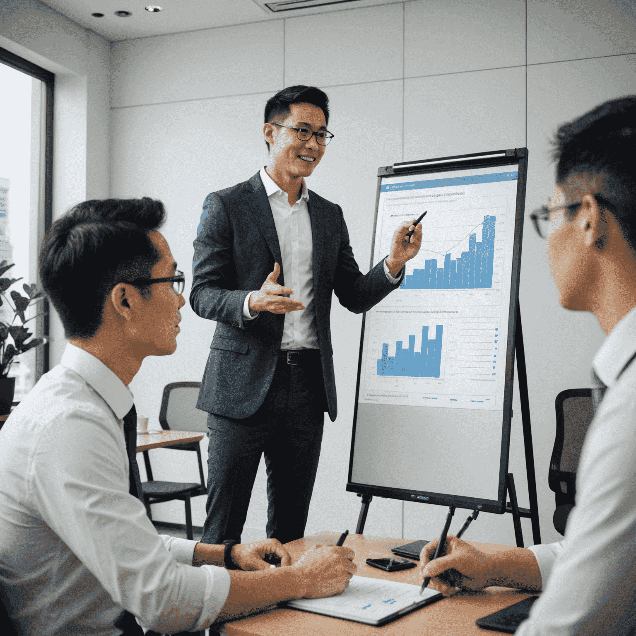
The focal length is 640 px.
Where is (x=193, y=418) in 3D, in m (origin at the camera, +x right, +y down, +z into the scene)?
(-0.77, 0.63, 3.99)

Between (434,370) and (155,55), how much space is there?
3386 mm

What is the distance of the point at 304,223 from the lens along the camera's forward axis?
2330 millimetres

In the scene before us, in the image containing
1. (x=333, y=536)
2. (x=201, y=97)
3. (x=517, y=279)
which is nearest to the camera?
(x=333, y=536)

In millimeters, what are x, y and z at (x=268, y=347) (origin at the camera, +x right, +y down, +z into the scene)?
(-162, 98, 2123)

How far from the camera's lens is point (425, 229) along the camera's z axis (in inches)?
96.6

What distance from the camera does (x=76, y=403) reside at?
3.41 ft

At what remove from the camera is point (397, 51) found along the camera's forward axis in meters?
3.95

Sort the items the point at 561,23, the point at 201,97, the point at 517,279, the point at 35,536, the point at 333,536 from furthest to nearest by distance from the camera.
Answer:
1. the point at 201,97
2. the point at 561,23
3. the point at 517,279
4. the point at 333,536
5. the point at 35,536

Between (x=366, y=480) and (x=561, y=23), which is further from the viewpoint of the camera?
(x=561, y=23)

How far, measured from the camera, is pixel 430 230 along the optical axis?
2.43 meters

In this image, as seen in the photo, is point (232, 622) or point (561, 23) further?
point (561, 23)

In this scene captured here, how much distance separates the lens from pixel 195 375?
14.4ft

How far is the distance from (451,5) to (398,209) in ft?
6.59

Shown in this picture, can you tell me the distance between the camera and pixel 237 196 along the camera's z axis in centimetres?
224

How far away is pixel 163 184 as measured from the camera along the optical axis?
451 cm

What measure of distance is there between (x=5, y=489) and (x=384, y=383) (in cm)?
151

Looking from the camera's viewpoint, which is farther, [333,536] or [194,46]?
[194,46]

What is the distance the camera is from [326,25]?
4.08 meters

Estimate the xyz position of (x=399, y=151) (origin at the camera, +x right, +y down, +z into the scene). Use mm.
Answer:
(501, -1021, 3945)

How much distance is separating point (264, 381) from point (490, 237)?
0.94 metres

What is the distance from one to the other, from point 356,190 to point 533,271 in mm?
1176

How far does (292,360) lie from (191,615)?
119cm
